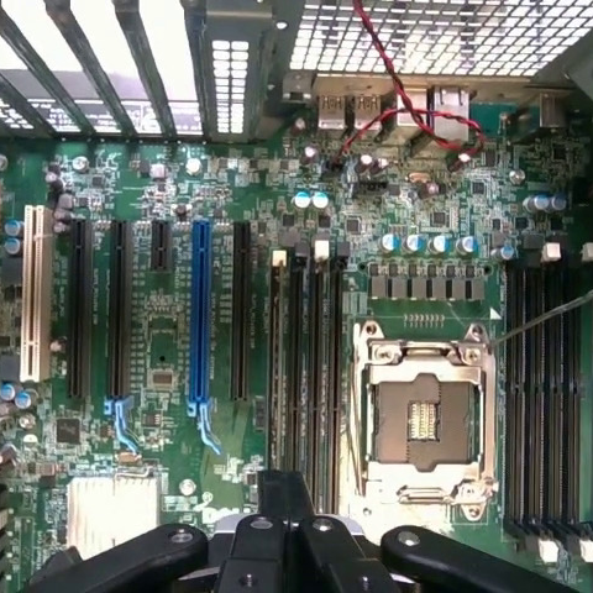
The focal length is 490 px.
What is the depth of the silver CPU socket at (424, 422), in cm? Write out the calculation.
Real size ≈ 8.3 cm
Endpoints: (424, 341), (424, 503)
Size in the image = 503 - 341 = 162 px
Depth = focal length × real size / size in the image = 490 × 8.3 / 162 = 25.1 cm
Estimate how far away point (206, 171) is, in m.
0.253
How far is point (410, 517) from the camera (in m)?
0.250
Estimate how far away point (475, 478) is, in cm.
24.9
